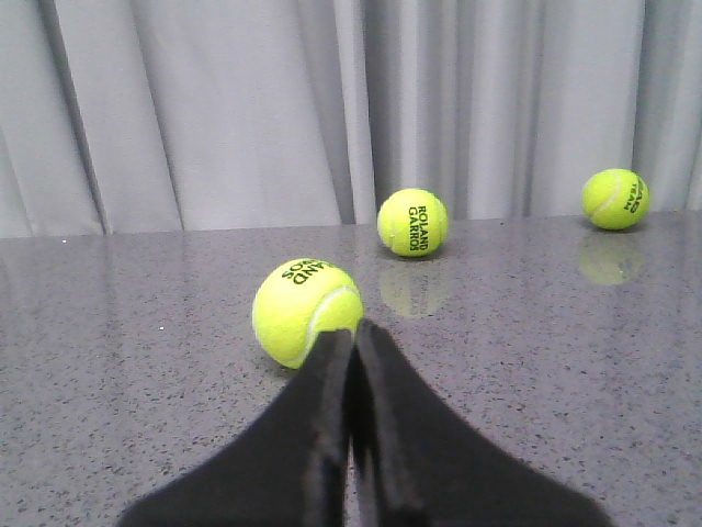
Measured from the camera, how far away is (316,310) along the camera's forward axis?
302 millimetres

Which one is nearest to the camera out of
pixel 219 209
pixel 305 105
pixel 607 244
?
pixel 607 244

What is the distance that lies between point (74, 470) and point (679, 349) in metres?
0.35

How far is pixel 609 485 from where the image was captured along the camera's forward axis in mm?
231

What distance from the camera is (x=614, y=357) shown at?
1.086ft

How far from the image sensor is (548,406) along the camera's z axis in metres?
0.29

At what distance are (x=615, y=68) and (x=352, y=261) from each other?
0.37 m

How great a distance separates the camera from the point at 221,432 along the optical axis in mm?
280

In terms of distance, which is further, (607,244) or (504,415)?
(607,244)

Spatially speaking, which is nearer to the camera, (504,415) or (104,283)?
(504,415)

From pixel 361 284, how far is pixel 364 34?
1.017 feet

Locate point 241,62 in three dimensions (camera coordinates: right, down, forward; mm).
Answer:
(-124, -199, 606)

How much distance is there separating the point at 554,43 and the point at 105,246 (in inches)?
22.15

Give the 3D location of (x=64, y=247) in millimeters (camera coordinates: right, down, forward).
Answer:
(-331, 10, 624)

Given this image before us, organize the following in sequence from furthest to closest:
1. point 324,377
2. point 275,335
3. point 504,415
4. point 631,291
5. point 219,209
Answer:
point 219,209
point 631,291
point 275,335
point 504,415
point 324,377

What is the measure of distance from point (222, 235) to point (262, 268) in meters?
0.14

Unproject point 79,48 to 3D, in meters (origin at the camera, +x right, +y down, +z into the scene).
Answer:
(-0.295, -0.206, 0.588)

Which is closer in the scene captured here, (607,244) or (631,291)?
(631,291)

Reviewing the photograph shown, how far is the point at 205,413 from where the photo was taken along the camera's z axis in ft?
0.97

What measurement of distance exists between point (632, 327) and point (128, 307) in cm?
38.1

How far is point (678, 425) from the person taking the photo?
0.27 m

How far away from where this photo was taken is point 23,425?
0.964 ft

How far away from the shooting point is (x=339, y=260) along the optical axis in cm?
53.1
